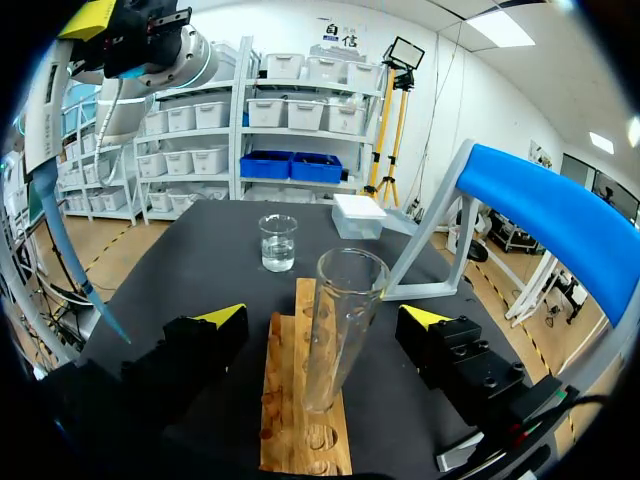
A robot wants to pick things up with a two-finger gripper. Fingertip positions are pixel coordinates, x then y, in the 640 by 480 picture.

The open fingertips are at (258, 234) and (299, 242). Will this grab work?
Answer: Yes

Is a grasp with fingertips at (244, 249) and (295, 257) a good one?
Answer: No

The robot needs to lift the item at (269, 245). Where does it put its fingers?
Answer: [[253, 238], [302, 238]]

